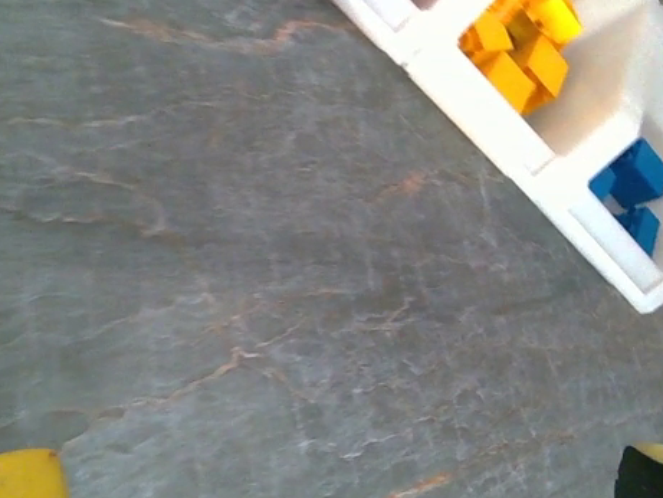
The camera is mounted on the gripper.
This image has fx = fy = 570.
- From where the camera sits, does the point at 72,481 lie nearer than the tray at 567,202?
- yep
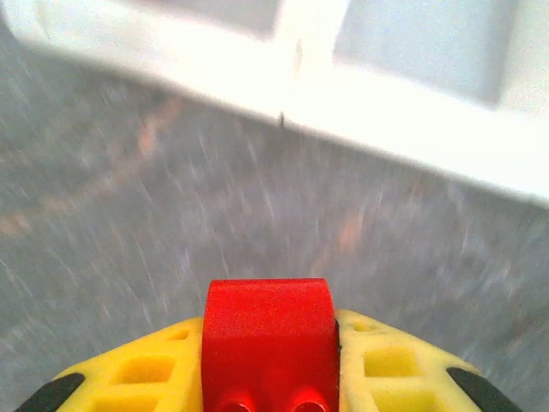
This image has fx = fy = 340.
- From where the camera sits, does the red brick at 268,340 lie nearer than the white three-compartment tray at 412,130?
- yep
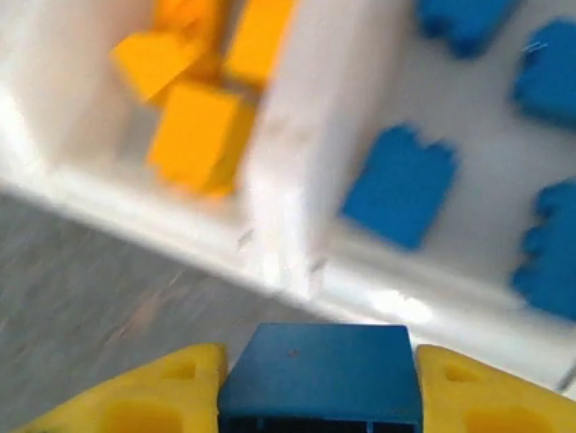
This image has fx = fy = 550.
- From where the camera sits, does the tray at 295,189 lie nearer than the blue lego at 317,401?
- nope
